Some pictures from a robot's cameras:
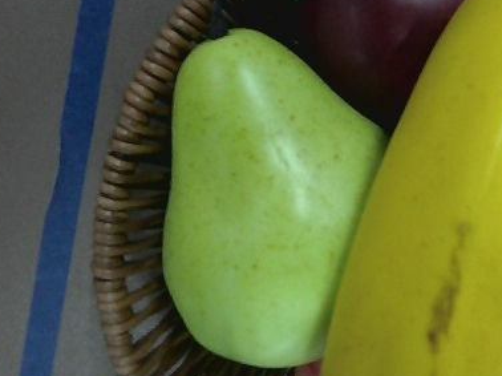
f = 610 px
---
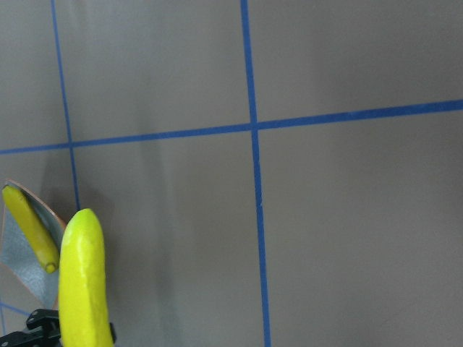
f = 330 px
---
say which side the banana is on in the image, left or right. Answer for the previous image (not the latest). right
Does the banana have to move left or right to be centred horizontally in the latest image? right
